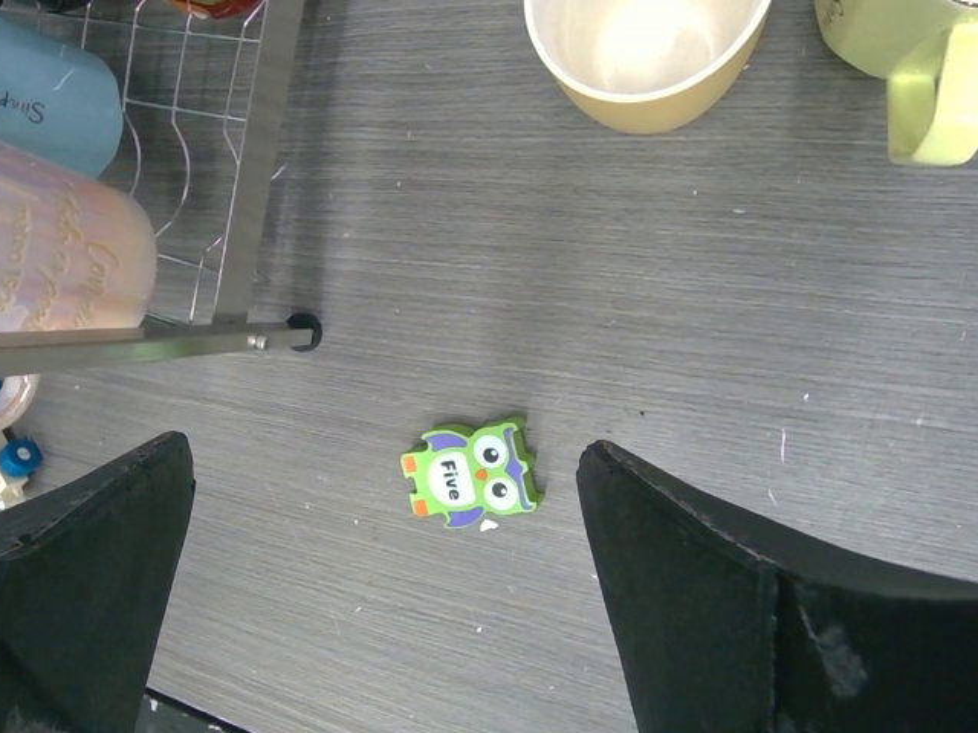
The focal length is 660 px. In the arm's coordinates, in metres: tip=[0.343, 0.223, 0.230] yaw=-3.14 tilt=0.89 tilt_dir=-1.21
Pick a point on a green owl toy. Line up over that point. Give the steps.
Green owl toy: at (469, 464)
Spot straight below the gripper: (554, 385)
Offset right in the image ~ -0.041 m
Offset up in the image ~ -0.043 m
Image right, in the arm's axes = (cos(yaw), sin(yaw)) = (cos(-3.14), sin(-3.14)) = (-1.000, -0.002)
Image up, in the arm's axes = (-sin(yaw), cos(yaw)) = (0.002, -1.000)
Move = offset right * image right + offset up * image up = -0.041 * (-1.000, -0.002) + (-0.043) * (0.002, -1.000) = (0.041, 0.043) m
Goal = tip + move = (0.343, 0.223) + (0.041, 0.043) = (0.384, 0.266) m
Distance to move = sqrt(0.041**2 + 0.043**2) = 0.059 m
Already lined up (within 0.02 m)? 0.059 >= 0.02, so no
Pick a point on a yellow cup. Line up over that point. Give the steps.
Yellow cup: at (645, 57)
Spot straight below the gripper: (554, 385)
Offset right in the image ~ 0.043 m
Offset up in the image ~ 0.158 m
Image right, in the arm's axes = (cos(yaw), sin(yaw)) = (cos(-3.14), sin(-3.14)) = (-1.000, -0.002)
Image up, in the arm's axes = (-sin(yaw), cos(yaw)) = (0.002, -1.000)
Move = offset right * image right + offset up * image up = 0.043 * (-1.000, -0.002) + 0.158 * (0.002, -1.000) = (-0.043, -0.158) m
Goal = tip + move = (0.343, 0.223) + (-0.043, -0.158) = (0.300, 0.065) m
Distance to move = sqrt((-0.043)**2 + (-0.158)**2) = 0.164 m
Already lined up (within 0.02 m)? 0.164 >= 0.02, so no
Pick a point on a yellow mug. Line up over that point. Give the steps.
Yellow mug: at (929, 45)
Spot straight below the gripper: (554, 385)
Offset right in the image ~ 0.133 m
Offset up in the image ~ 0.120 m
Image right, in the arm's axes = (cos(yaw), sin(yaw)) = (cos(-3.14), sin(-3.14)) = (-1.000, -0.002)
Image up, in the arm's axes = (-sin(yaw), cos(yaw)) = (0.002, -1.000)
Move = offset right * image right + offset up * image up = 0.133 * (-1.000, -0.002) + 0.120 * (0.002, -1.000) = (-0.133, -0.120) m
Goal = tip + move = (0.343, 0.223) + (-0.133, -0.120) = (0.210, 0.103) m
Distance to move = sqrt((-0.133)**2 + (-0.120)**2) = 0.179 m
Already lined up (within 0.02 m)? 0.179 >= 0.02, so no
